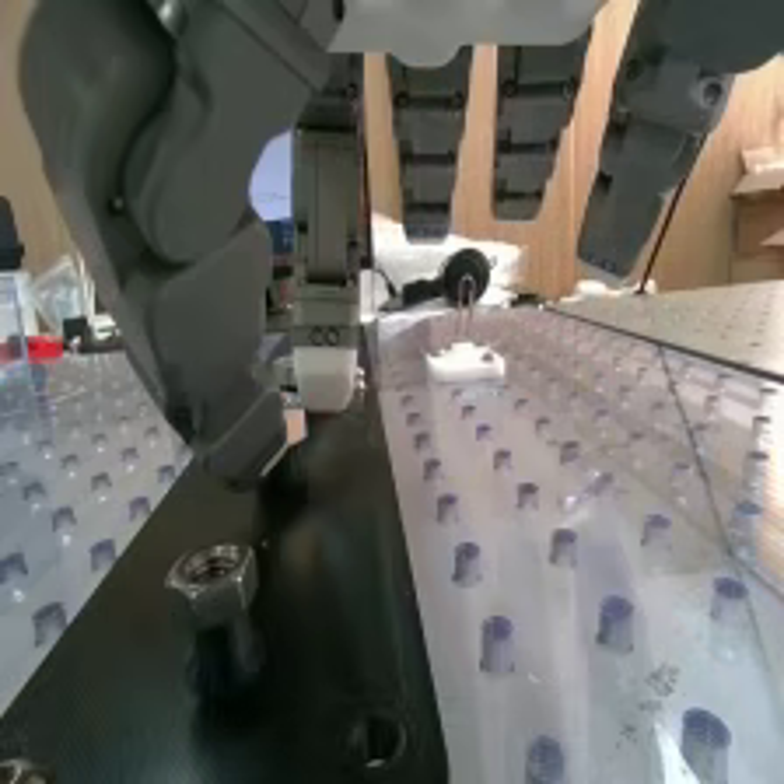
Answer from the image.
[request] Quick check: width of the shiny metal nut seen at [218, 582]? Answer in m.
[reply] I'd say 0.012 meters.
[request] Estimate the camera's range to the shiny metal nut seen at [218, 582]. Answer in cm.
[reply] Roughly 7.6 centimeters from the viewpoint.
